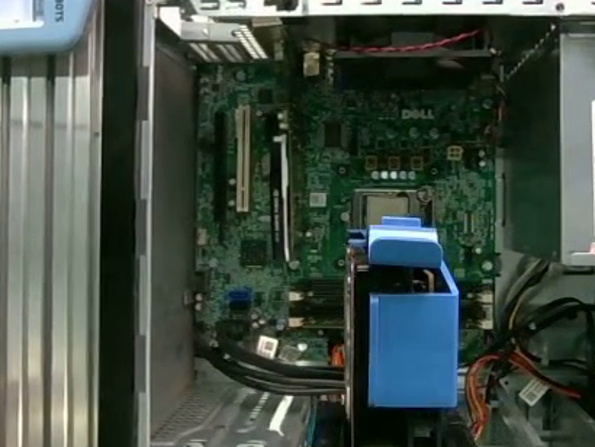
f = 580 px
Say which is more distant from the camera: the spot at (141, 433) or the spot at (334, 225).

the spot at (334, 225)

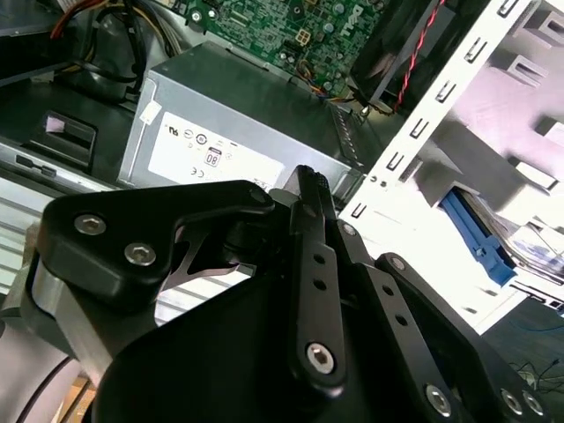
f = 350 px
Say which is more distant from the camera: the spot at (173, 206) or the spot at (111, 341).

the spot at (173, 206)

